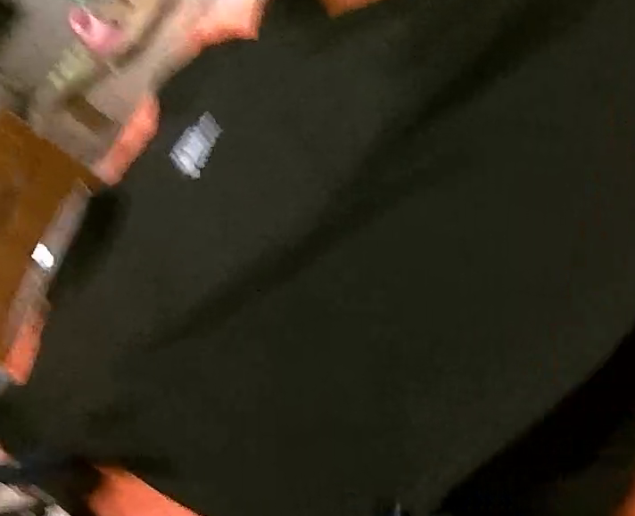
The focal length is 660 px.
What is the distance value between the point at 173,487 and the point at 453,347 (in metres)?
0.17

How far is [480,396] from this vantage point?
229mm

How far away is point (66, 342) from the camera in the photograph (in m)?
0.54

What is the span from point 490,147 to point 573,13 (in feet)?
0.29

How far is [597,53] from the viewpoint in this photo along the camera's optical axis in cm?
28.2

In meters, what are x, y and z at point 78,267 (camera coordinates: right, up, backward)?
(-0.229, -0.004, -0.608)

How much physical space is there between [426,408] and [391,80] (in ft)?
0.71

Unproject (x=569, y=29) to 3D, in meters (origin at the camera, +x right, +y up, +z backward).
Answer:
(0.121, 0.118, -0.302)

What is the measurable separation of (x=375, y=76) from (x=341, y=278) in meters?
0.15

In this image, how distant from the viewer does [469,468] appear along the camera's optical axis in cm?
20.3

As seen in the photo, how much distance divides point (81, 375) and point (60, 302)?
153mm

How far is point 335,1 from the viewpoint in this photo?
561mm

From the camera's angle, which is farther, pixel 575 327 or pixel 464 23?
pixel 464 23

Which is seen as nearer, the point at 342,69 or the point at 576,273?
the point at 576,273

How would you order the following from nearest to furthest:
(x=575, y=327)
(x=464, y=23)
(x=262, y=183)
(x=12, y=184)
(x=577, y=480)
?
(x=577, y=480)
(x=575, y=327)
(x=464, y=23)
(x=262, y=183)
(x=12, y=184)

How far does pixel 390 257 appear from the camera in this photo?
308mm

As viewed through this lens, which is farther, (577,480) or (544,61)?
(544,61)

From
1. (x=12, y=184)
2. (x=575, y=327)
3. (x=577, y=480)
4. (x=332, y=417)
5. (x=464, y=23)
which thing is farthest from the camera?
(x=12, y=184)

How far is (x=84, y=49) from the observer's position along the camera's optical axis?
388.7cm

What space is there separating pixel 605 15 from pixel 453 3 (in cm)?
10.3

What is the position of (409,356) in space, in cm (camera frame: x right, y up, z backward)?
(3.8, -4.0, -26.8)

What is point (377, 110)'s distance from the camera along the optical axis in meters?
0.38

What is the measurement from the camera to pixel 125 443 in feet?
1.25
